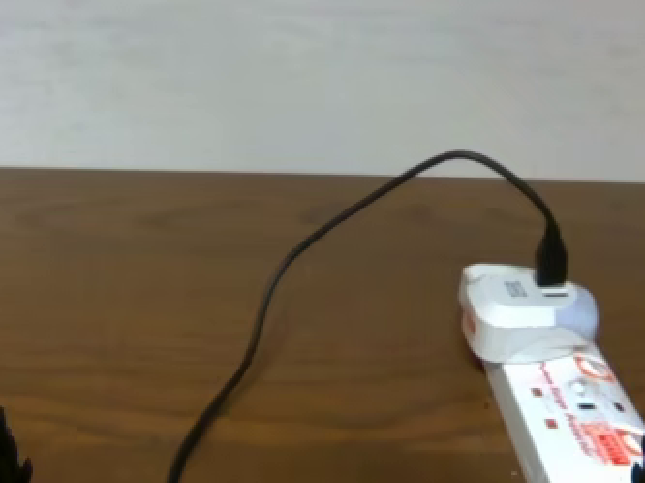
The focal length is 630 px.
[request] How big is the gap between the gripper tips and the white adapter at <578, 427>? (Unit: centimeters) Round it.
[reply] 25 cm.
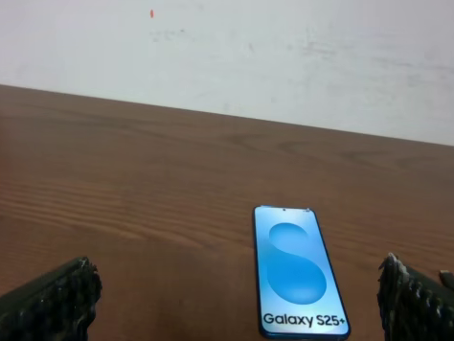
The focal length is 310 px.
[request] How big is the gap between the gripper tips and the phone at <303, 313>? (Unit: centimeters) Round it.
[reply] 19 cm.
